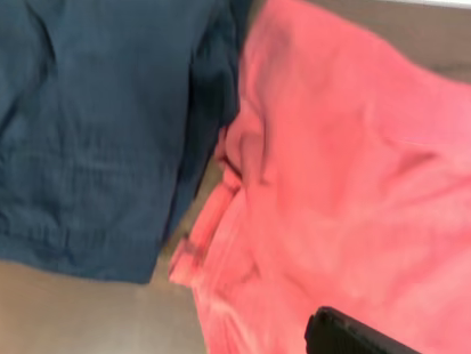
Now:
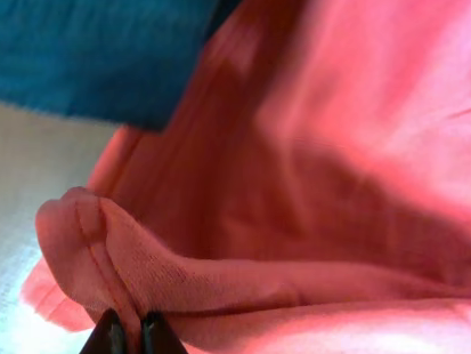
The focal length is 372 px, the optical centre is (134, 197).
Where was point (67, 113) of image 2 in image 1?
[104, 280]
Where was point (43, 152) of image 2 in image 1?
[96, 293]
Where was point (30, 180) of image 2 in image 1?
[90, 310]
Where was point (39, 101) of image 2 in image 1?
[92, 276]
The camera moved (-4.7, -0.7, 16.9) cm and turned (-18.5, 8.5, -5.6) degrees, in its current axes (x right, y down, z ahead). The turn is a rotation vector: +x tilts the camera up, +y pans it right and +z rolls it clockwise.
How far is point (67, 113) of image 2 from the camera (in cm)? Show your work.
Same point in image 1: (104, 280)
Lens distortion: small
Corrected for the turn = (104, 280) rotated by (18.5, -8.5, 5.6) degrees = (46, 153)
Parallax in y = 153 − 113 = 40 px
Pixels from centre = 153 − 197 = -44 px
Depth = (focal length × move down − pixels from centre × move ahead) / parallax = (372 × (-0.7) − (-44) × 16.9) / 40 = (-260.4 − (-743.6)) / 40 = 483.2 / 40 = 12.1 cm
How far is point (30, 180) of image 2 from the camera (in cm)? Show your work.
Same point in image 1: (90, 310)
Lens distortion: small
Corrected for the turn = (90, 310) rotated by (18.5, -8.5, 5.6) degrees = (30, 181)
Parallax in y = 181 − 180 = 1 px, too small to triangulate
Depth by eye ≈ 20.3 cm
